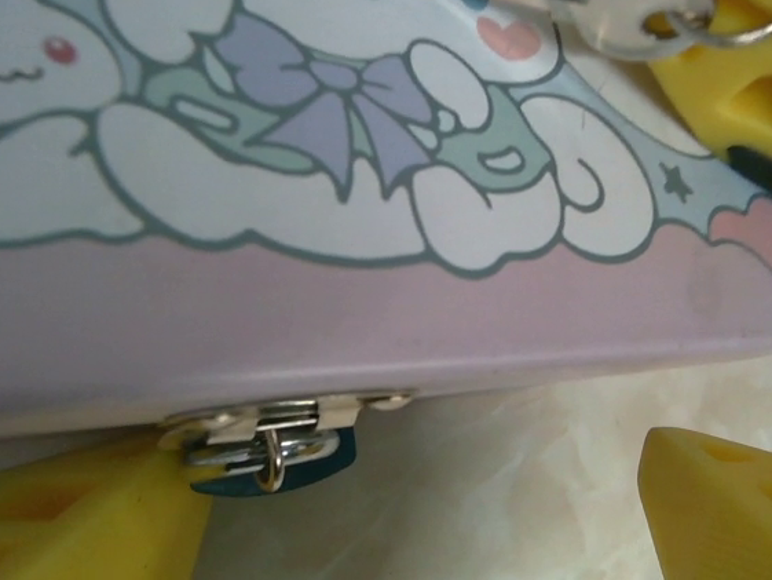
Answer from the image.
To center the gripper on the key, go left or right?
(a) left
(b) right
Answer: (b)
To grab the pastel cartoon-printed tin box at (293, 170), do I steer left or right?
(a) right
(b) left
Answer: (b)
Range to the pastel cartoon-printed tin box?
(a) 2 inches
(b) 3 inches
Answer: (a)
